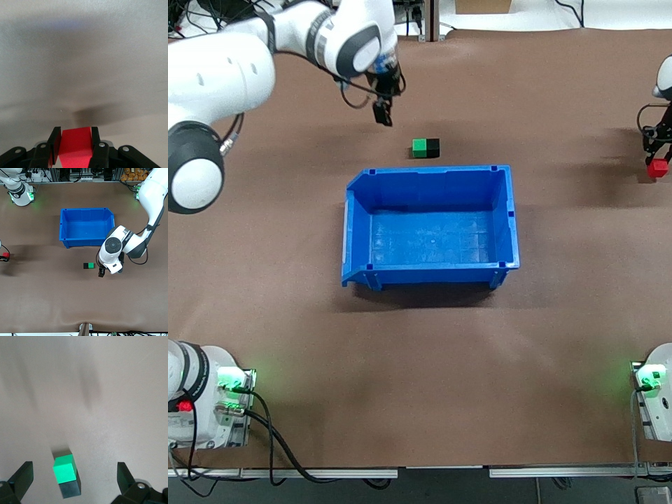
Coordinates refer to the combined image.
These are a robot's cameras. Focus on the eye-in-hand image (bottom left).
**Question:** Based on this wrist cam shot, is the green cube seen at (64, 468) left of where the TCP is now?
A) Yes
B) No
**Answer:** A

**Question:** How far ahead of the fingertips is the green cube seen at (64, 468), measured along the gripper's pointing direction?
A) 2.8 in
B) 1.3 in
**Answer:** A

